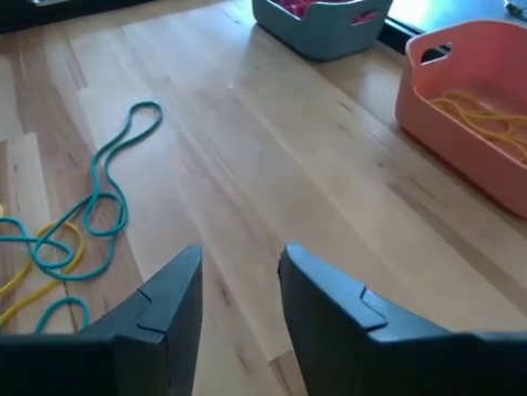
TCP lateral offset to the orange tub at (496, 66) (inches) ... 9 right
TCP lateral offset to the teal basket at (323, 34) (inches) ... 4 right
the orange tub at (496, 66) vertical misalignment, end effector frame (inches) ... 2 up
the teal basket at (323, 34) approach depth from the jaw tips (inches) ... 11
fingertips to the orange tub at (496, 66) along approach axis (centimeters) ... 21
